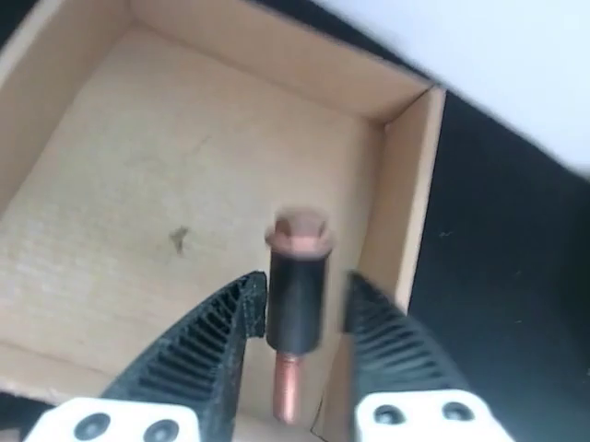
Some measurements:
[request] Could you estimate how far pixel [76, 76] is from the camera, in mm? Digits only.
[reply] 177
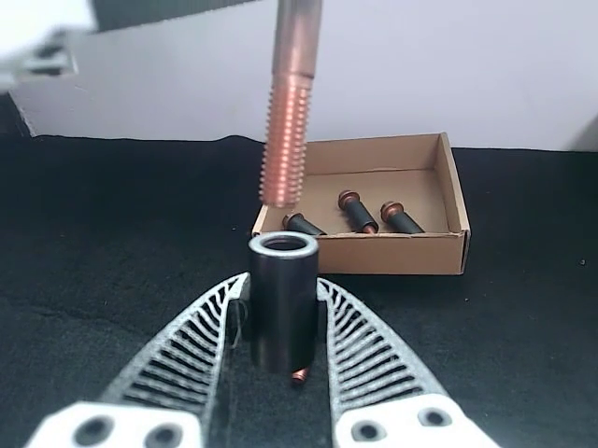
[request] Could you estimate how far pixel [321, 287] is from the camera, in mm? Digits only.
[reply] 131
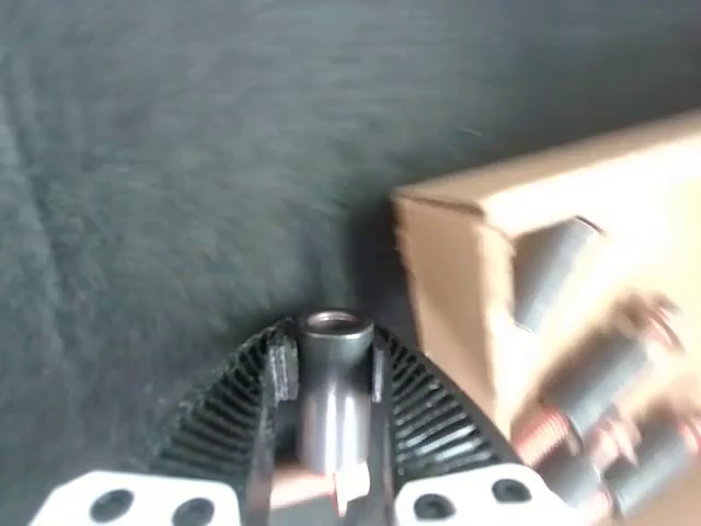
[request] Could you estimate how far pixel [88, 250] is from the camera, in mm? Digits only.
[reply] 127
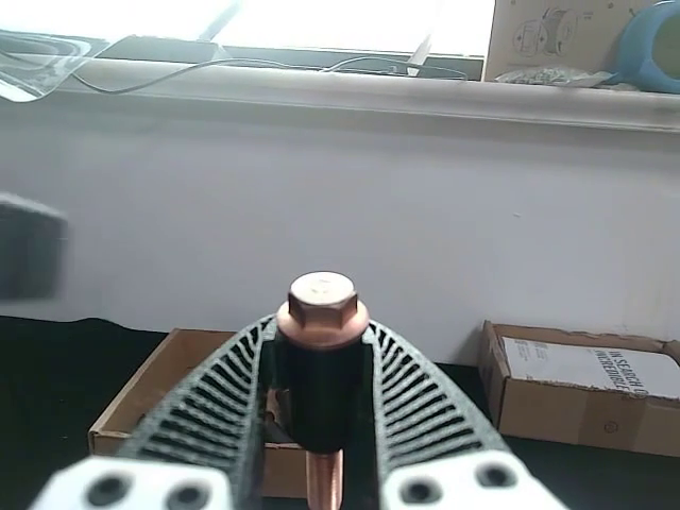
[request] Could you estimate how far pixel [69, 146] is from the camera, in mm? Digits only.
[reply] 472
